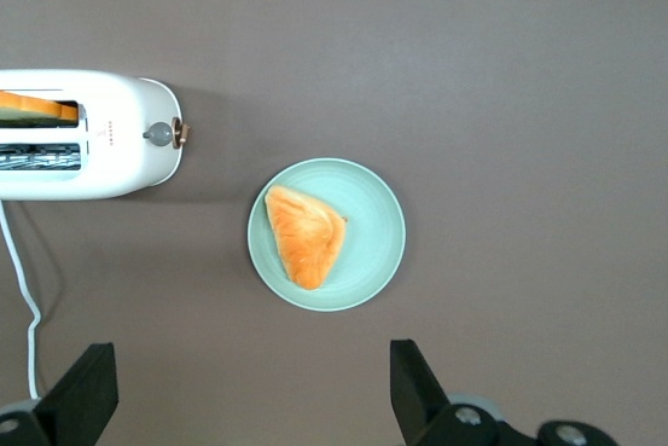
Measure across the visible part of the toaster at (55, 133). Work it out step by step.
Real span ≈ 12.7 cm
Opposite edges: (55, 69), (55, 200)
Apparent span = 200 − 69 = 131 px
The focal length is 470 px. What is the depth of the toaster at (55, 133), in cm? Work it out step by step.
Depth = focal length × real span ÷ apparent span = 470 × 12.7 ÷ 131 = 45.6 cm
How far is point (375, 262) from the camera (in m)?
0.601
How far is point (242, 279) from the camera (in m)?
0.623
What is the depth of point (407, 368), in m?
0.118
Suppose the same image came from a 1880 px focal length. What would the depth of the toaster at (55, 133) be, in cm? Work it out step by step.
Depth = focal length × real span ÷ apparent span = 1880 × 12.7 ÷ 131 = 182.3 cm
